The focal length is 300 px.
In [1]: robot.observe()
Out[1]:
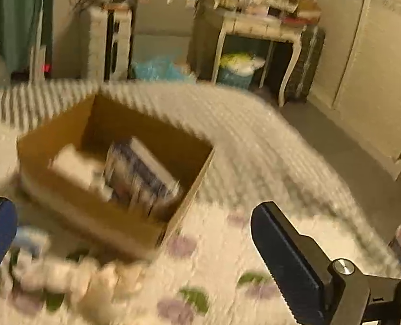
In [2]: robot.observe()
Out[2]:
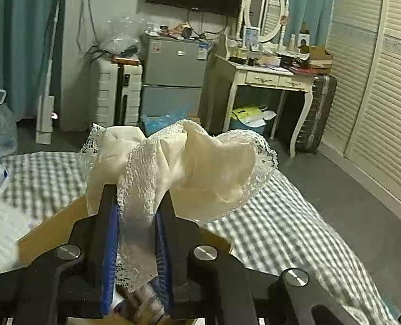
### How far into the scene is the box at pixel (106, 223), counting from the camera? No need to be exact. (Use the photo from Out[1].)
approx. 1 foot

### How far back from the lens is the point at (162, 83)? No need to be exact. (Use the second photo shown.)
approx. 6 feet

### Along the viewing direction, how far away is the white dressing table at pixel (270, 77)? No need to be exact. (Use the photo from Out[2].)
approx. 7 feet

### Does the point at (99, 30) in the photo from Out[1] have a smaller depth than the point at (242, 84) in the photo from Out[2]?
yes

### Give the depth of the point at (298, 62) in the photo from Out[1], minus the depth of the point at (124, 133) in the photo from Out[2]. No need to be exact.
7 feet

